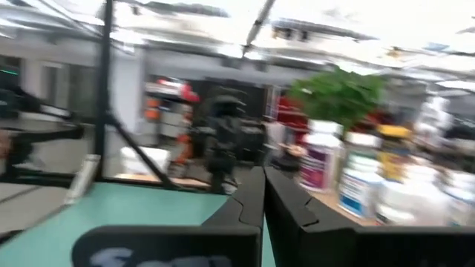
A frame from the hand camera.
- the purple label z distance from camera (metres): 0.439
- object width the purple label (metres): 0.044
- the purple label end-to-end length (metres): 0.073
